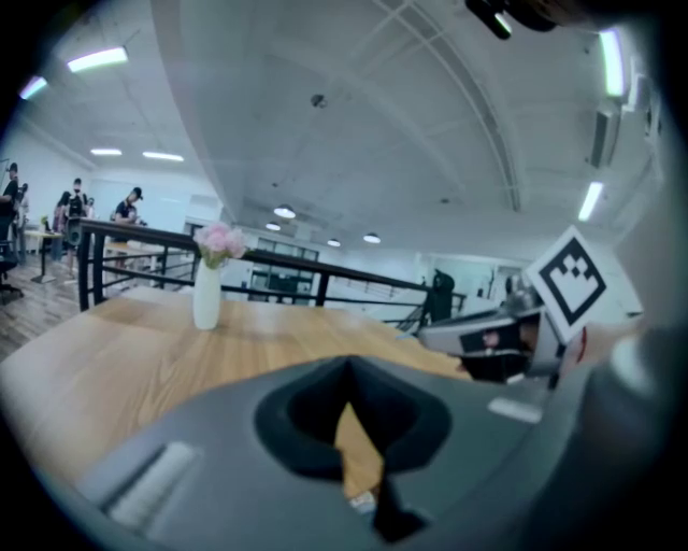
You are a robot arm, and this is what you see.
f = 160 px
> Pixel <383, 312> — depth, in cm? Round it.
360 centimetres.
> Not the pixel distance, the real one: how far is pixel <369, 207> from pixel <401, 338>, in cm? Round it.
469 centimetres.
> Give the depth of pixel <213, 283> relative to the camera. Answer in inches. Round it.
14 inches.
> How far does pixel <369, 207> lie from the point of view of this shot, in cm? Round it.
468 centimetres.
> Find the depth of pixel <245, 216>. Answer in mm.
5067 millimetres.
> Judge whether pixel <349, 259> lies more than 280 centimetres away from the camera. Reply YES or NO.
YES.
